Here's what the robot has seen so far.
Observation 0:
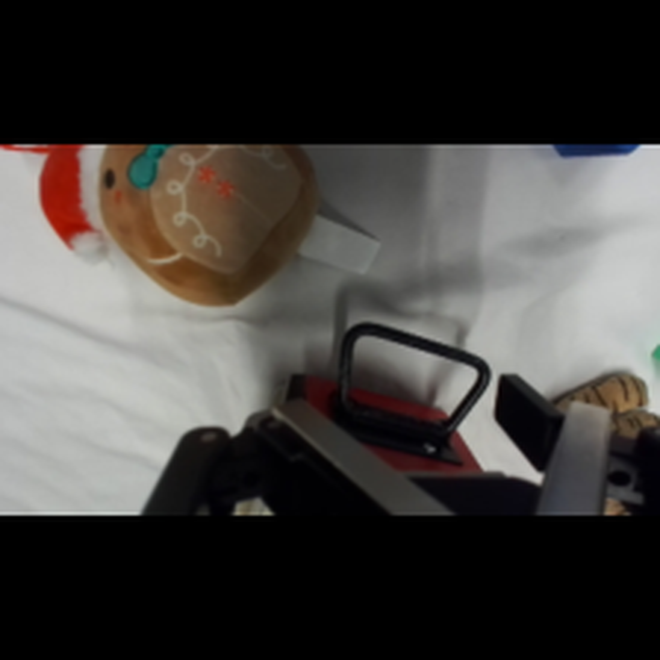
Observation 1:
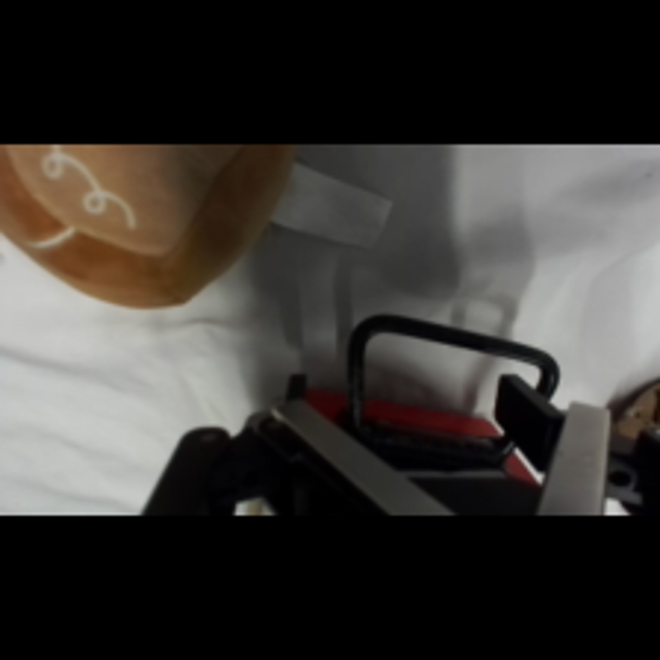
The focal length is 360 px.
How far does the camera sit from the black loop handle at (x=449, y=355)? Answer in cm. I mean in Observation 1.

22 cm

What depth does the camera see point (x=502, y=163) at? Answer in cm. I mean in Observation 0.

23 cm

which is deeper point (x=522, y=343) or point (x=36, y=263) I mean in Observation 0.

Point (x=522, y=343)

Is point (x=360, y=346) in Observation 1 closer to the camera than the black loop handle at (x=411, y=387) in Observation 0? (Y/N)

Y

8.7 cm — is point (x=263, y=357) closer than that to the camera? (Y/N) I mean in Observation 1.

N

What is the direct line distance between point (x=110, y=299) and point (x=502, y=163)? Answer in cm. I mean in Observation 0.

28 cm

